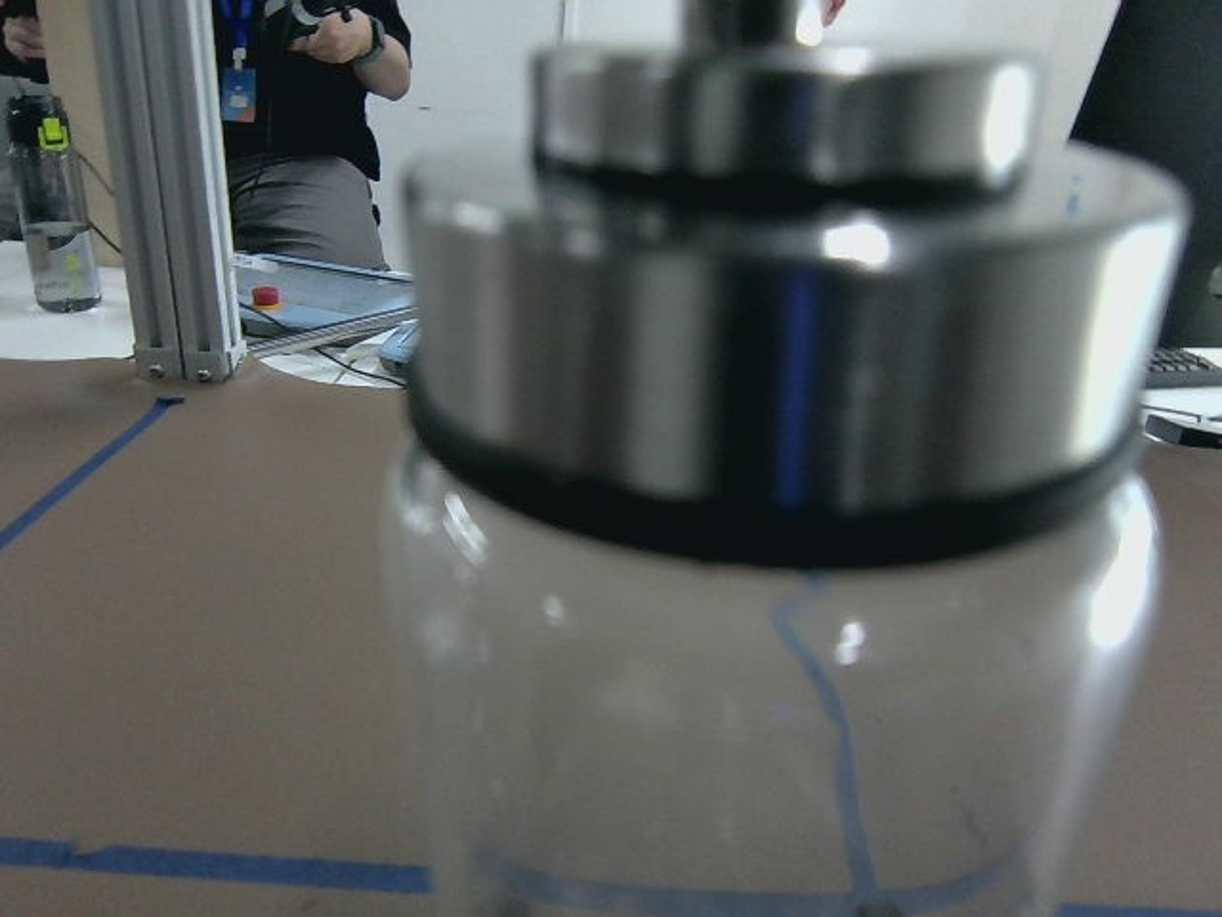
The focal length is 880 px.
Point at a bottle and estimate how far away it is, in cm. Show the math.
Position in the image: (52, 211)
Edges: (34, 97), (69, 312)
Size in the image = √((69 − 34)² + (312 − 97)²) = 218 px
Actual size ≈ 23.6 cm
Distance from the camera = focal length × actual size ÷ size in the image = 880 × 23.6 ÷ 218 = 95.3 cm
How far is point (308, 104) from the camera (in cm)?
149.5
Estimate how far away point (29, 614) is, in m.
0.384
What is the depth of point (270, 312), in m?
0.974
